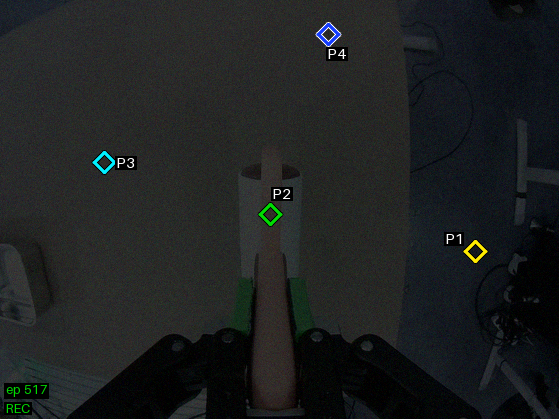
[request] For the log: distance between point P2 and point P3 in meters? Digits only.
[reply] 0.30
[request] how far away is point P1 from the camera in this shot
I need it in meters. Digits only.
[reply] 1.17
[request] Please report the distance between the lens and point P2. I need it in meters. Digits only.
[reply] 0.16
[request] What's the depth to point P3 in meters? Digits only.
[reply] 0.36
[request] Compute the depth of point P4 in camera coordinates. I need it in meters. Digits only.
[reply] 0.33
